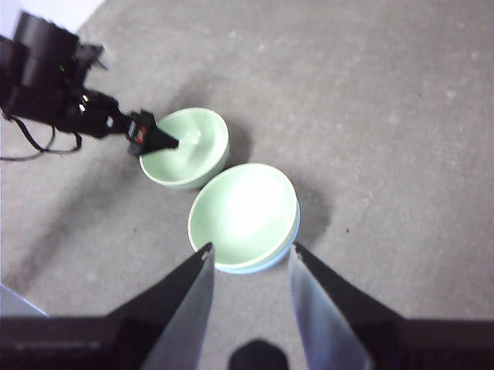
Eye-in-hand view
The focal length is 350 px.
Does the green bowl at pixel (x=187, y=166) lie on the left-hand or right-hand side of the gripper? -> left
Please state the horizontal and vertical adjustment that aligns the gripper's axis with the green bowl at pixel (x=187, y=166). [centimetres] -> left by 9.9 / down by 9.5
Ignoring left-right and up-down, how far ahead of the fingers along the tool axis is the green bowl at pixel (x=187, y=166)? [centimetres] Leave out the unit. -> 39.3
